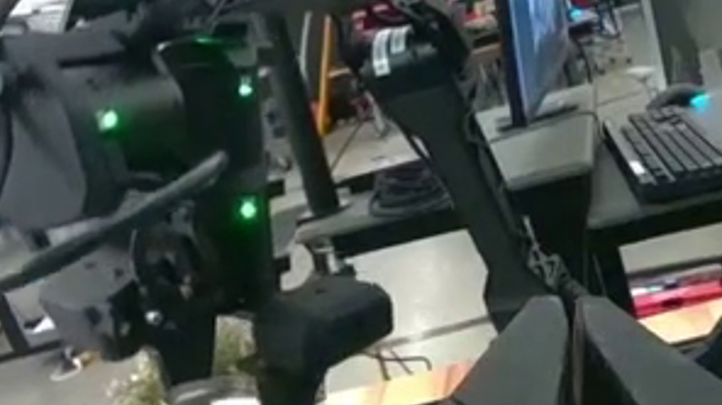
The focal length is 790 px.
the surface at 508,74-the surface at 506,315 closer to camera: The surface at 506,315
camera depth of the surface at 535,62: 115 cm
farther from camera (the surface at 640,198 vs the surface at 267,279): The surface at 640,198
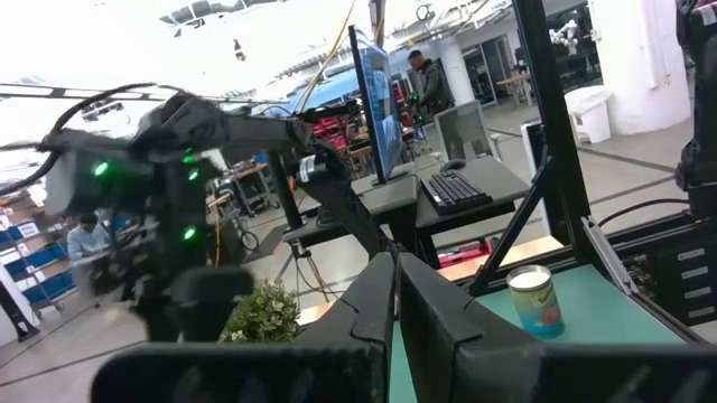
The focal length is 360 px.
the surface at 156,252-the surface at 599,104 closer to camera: The surface at 156,252
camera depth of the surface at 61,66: 323 cm
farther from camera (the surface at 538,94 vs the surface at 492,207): The surface at 492,207
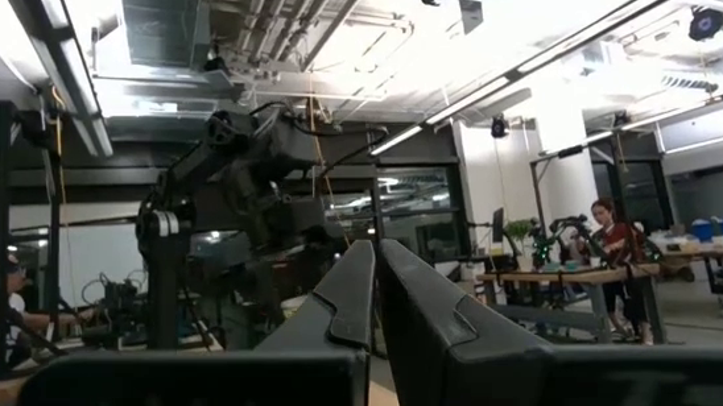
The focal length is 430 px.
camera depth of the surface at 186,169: 61 cm
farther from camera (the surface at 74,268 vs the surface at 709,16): The surface at 74,268
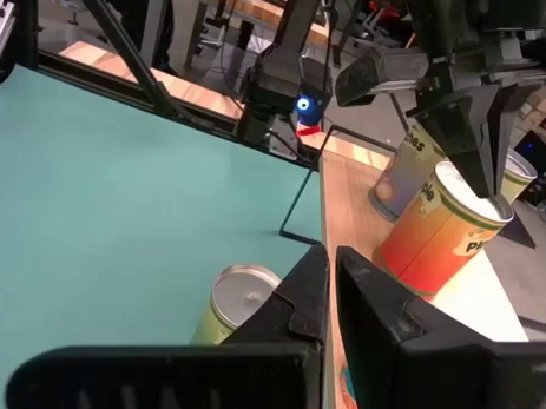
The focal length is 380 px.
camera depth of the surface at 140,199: 50 cm
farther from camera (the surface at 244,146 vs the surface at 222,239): The surface at 244,146
